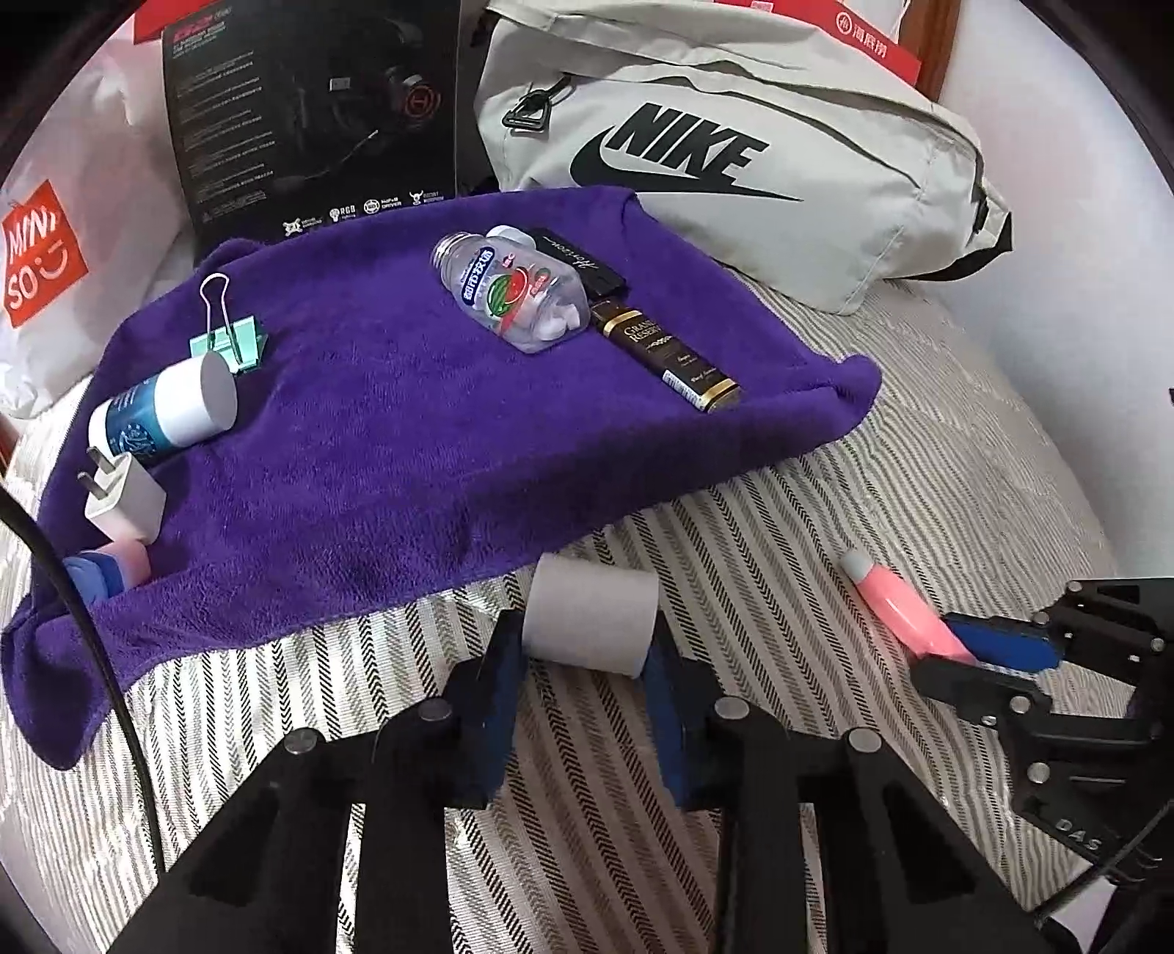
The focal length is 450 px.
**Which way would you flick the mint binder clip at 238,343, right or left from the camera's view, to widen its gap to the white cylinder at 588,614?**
Left

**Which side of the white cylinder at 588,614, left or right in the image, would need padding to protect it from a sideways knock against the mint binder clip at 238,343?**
Left

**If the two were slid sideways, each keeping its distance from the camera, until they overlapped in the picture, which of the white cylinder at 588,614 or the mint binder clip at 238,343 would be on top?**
The white cylinder

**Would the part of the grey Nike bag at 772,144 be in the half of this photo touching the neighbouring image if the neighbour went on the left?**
No

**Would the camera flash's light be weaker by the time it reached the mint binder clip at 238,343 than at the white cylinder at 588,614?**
Yes

